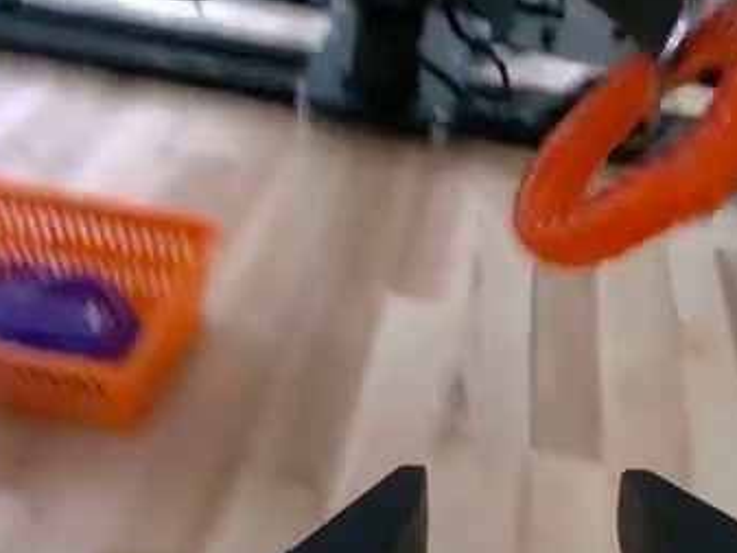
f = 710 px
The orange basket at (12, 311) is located 0.319 m from the end effector's fingertips.
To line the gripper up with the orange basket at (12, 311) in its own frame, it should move 0.227 m to the left and 0.025 m down.
